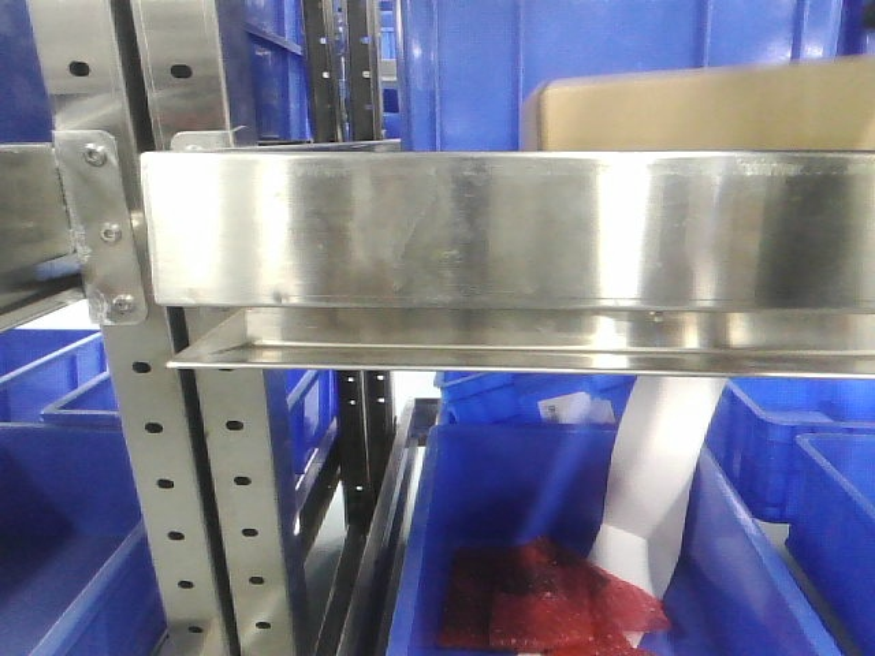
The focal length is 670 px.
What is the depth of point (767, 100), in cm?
31.8
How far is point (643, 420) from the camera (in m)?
0.876
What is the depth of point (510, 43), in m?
0.526
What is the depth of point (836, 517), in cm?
81.4
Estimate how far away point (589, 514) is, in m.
0.924
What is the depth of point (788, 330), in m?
0.328
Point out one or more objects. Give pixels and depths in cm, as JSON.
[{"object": "perforated steel shelf upright", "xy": [201, 466], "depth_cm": 51.0}, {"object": "steel mounting bracket", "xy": [96, 193], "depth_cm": 42.4}, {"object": "black perforated rack upright", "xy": [343, 40], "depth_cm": 101.4}]
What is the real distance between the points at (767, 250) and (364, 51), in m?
0.882
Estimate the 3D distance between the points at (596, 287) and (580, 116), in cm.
8.9
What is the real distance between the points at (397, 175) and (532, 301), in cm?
8.1
